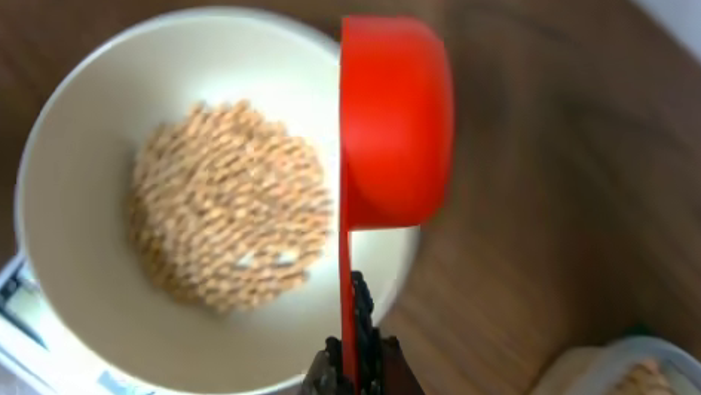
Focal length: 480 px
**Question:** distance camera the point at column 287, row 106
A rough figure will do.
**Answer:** roughly 26 cm

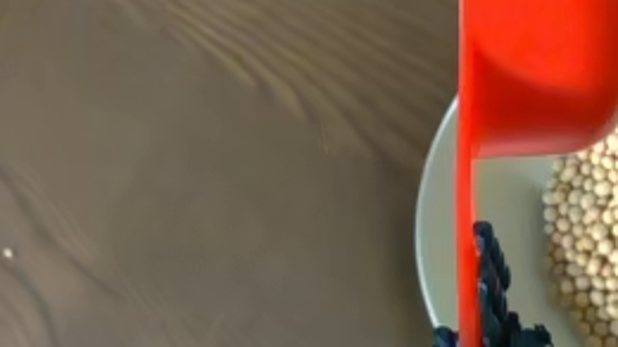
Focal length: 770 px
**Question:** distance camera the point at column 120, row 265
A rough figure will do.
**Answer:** roughly 61 cm

